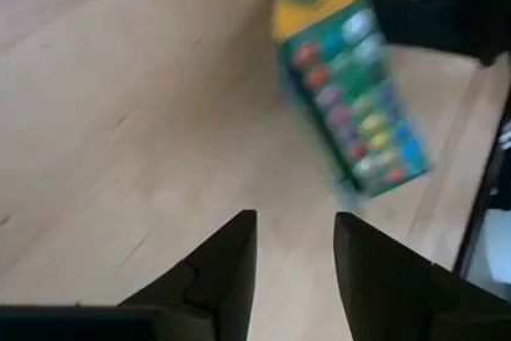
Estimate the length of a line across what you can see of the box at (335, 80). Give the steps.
Actual span: about 2.8 cm
Edge pixels: (298, 94), (387, 62)
Apparent span = sqrt((387 - 298)^2 + (94 - 62)^2) = 95 px
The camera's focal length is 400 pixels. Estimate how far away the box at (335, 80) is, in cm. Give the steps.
Depth = focal length * actual span / apparent span = 400 * 2.8 / 95 = 11.8 cm
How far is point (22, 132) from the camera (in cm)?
11.9
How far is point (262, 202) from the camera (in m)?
0.190
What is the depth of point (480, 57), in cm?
20.3
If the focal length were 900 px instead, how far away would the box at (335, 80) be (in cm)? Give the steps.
Depth = focal length * actual span / apparent span = 900 * 2.8 / 95 = 26.5 cm
